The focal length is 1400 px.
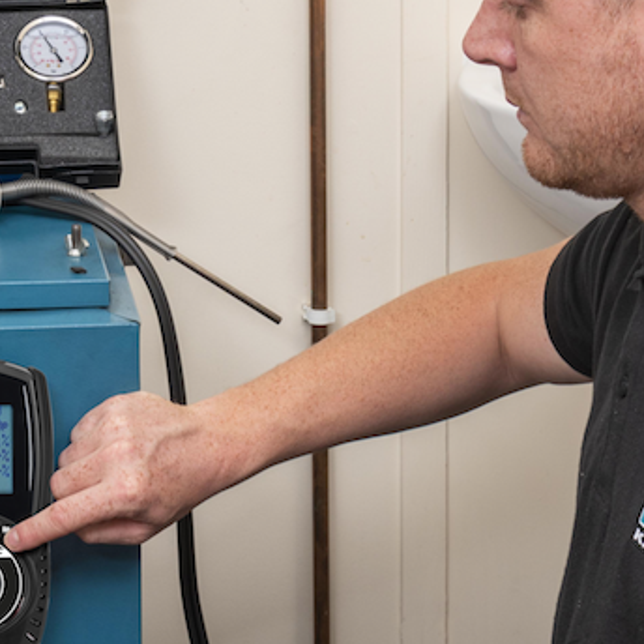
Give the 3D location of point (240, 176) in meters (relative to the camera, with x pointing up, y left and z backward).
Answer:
(0.18, 0.10, -1.75)

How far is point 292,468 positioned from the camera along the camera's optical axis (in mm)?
1820

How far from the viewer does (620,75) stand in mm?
900

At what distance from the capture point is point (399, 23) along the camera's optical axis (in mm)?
1746

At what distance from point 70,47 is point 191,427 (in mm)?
497

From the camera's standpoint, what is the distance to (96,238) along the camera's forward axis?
1165 millimetres

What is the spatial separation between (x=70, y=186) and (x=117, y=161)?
0.11 metres

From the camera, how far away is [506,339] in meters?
1.21

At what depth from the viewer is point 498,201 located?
1800 millimetres

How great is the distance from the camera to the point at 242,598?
1837mm

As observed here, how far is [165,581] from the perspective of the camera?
1.81 metres

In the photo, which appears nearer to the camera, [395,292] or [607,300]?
[607,300]

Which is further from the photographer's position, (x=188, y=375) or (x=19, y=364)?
(x=188, y=375)

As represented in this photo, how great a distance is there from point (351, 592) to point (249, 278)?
0.44 meters

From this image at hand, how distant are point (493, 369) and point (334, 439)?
0.16 m

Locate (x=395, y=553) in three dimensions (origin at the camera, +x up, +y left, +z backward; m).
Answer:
(-0.31, -0.10, -1.86)

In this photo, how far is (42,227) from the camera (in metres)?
1.17

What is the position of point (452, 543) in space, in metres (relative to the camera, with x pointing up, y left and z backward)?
(-0.30, -0.17, -1.87)

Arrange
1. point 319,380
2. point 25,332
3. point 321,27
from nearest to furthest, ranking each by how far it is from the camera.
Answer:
1. point 25,332
2. point 319,380
3. point 321,27

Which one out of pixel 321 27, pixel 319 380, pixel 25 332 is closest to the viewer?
pixel 25 332

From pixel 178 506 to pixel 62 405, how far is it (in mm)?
119

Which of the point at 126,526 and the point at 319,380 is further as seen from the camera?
the point at 319,380

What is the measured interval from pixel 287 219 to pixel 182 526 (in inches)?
25.5
